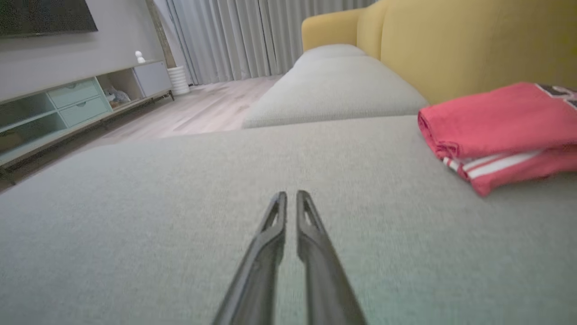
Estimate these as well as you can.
### Please tell me the depth of the point at column 94, row 72 as seen from the camera. I need it in centimeters.
189.5 cm

### Camera-to-point at column 379, row 254 range? I need it in centimeters.
17.1 cm

### Please determine whether the point at column 334, row 45 is closer to the camera than the point at column 458, row 300.
no

### Between the point at column 165, row 203 and the point at column 458, row 300, what's the distance? I need it in centimeters.
28.5 cm

### What is the distance between the camera and the point at column 143, row 30? I need it in centimeters.
266.6 cm

### Tell me the distance between the camera and the point at column 460, row 147. I need it in centimeters.
21.2 cm

### Please report the distance between the lens and the point at column 165, row 203. I need it in centimeters.
25.8 cm

### How much distance lies between the point at column 460, row 147 and the point at column 379, row 254, point to point? I need it in centimeters.
13.8 cm

